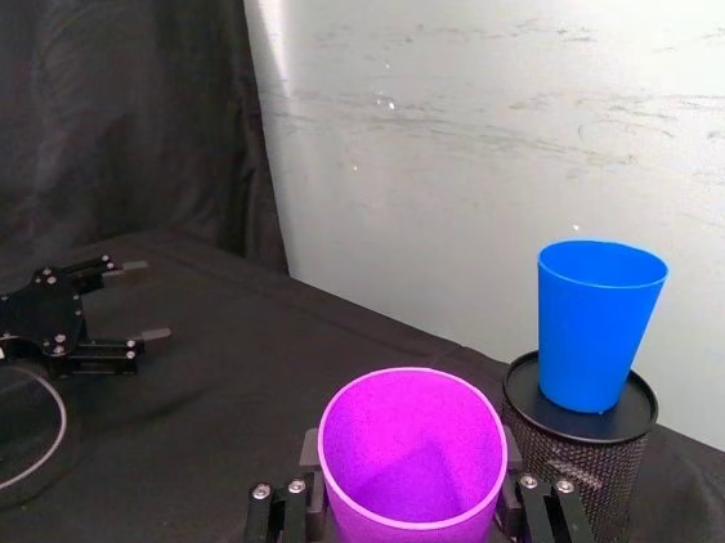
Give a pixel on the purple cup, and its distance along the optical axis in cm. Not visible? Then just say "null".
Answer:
407,425, 16.3 centimetres
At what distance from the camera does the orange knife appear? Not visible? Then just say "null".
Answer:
null
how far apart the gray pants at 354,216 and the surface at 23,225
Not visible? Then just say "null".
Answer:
null
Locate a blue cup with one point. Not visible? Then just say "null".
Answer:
599,324
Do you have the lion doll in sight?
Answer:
no
